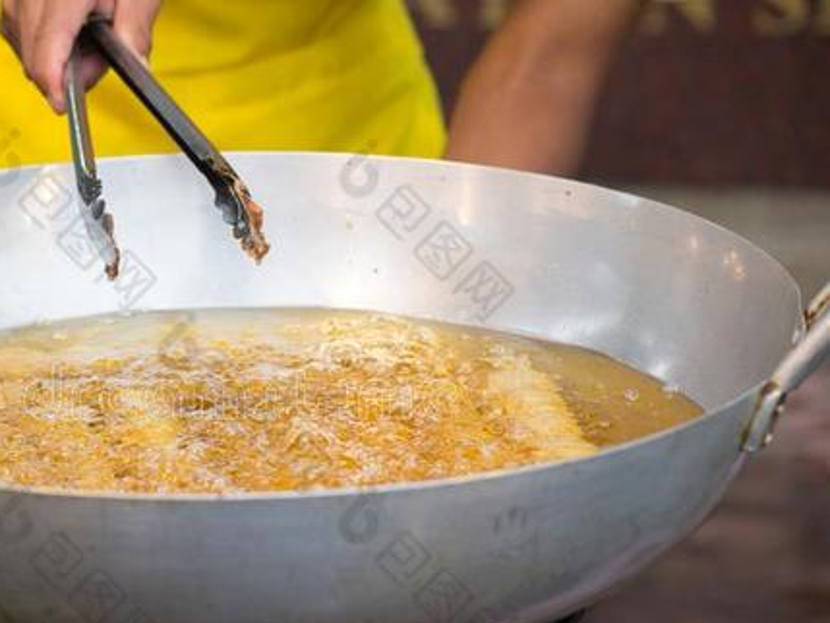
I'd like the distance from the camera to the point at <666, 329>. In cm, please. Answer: 151
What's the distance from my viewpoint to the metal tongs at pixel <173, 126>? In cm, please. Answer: 147
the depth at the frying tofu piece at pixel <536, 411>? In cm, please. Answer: 142
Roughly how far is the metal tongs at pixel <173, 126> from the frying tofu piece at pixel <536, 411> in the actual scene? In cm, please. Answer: 26
